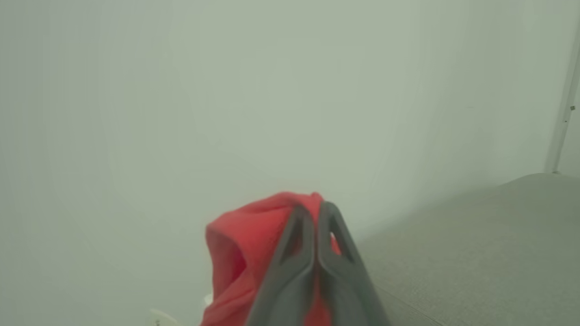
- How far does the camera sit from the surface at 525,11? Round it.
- 109 centimetres.
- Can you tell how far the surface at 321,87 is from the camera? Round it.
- 71 centimetres.
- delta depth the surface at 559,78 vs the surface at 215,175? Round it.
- 73 centimetres.
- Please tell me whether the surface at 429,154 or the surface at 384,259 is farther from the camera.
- The surface at 429,154.
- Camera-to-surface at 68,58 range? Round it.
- 47 centimetres.
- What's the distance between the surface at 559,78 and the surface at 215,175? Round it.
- 154 centimetres.
